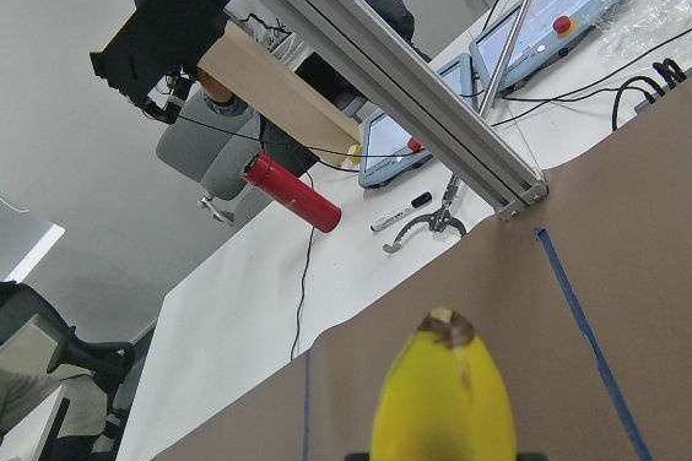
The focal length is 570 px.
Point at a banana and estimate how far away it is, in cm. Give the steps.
Pixel: (443, 421)
Edge pixels: (382, 391), (506, 391)
Apparent span = 506 - 382 = 124 px
True span ≈ 3.2 cm
Distance from the camera = focal length · true span / apparent span = 570 · 3.2 / 124 = 14.7 cm
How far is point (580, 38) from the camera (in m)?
0.959
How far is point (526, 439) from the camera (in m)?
0.515
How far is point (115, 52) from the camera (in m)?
1.151
